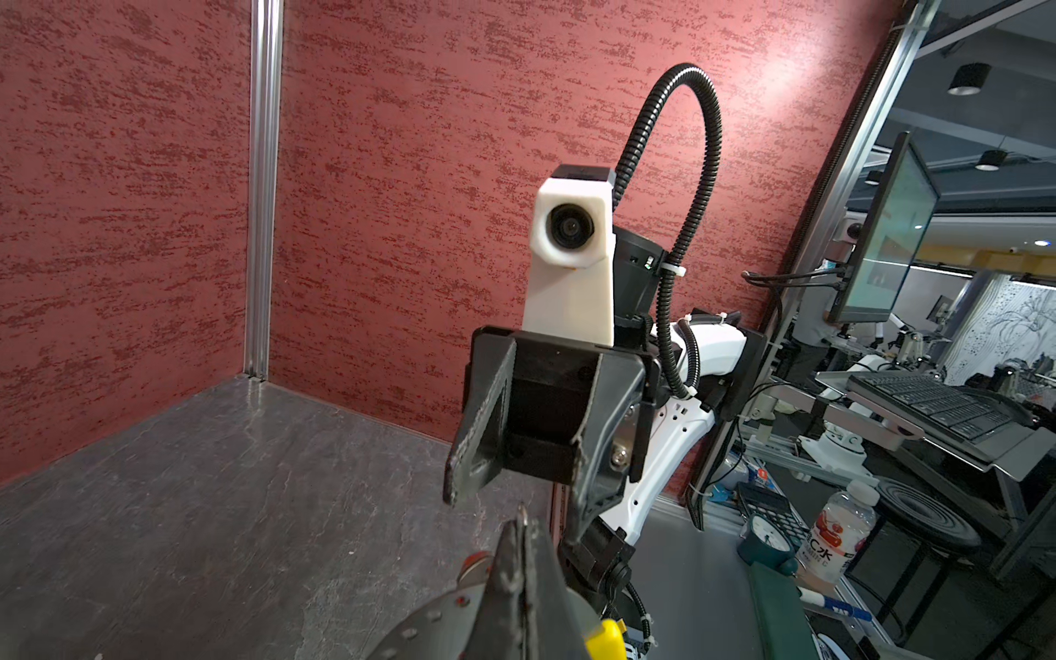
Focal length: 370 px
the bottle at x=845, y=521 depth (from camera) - 64.1 centimeters.
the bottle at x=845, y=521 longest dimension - 19.7 centimeters.
